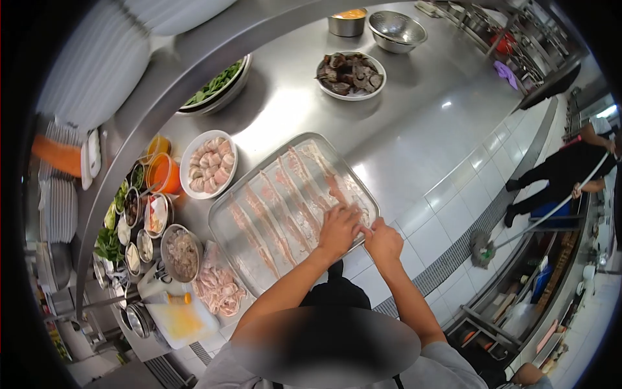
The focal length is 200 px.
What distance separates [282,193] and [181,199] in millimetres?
400

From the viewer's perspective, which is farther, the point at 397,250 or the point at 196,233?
the point at 196,233

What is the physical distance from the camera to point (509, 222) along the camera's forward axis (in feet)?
3.849

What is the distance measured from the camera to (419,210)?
1.428 metres

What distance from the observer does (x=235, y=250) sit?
55.3cm

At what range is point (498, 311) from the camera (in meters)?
0.888

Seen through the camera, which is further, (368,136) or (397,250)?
(368,136)

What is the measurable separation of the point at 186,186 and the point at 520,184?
8.049 feet

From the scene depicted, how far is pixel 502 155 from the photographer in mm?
1301

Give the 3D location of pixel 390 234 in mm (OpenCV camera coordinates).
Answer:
(157, 68, 470)

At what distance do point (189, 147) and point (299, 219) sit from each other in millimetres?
461

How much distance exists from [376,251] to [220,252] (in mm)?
458

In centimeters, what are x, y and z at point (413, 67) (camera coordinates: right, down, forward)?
(35.3, -56.1, 60.3)

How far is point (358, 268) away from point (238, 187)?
1.120 m

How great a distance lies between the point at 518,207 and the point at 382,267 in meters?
1.691

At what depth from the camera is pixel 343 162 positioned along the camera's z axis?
572mm

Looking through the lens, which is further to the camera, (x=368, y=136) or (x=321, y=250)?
(x=368, y=136)

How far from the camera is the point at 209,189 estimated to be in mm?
539

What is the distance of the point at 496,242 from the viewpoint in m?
1.209

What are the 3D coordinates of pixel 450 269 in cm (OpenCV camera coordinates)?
(102.5, 51.7, 134.9)

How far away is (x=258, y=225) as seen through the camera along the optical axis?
0.561m
